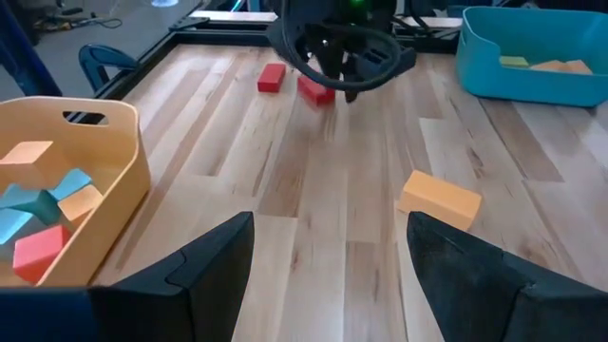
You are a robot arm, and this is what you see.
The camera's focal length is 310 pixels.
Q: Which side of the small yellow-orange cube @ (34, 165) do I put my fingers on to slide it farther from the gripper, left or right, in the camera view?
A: right
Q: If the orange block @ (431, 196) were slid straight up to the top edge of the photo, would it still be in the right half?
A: yes
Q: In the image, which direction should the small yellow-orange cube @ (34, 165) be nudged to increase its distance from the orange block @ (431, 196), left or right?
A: left
